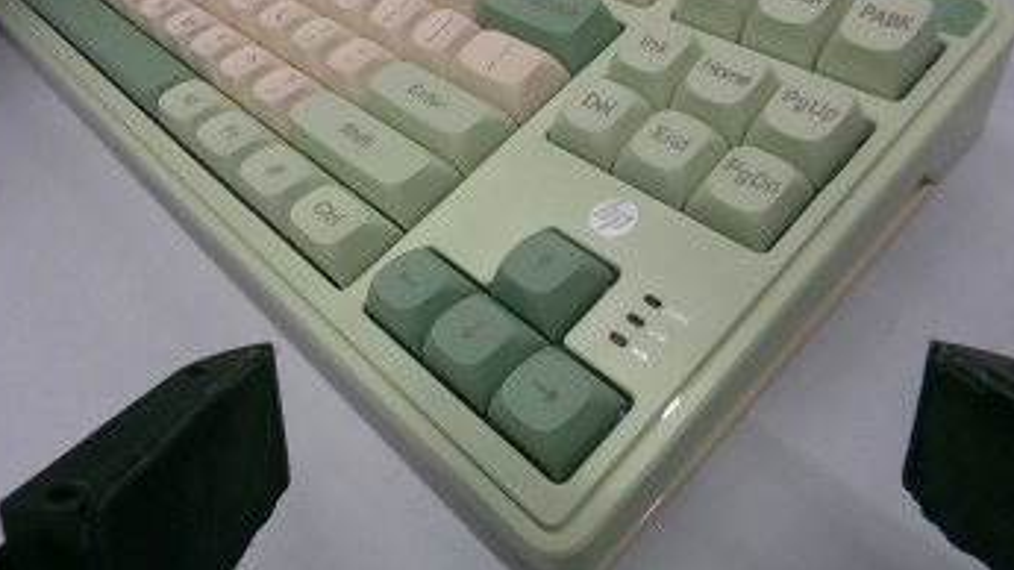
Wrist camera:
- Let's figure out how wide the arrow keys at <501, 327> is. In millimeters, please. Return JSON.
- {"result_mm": 16}
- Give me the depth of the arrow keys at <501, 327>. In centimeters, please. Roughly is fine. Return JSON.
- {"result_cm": 12}
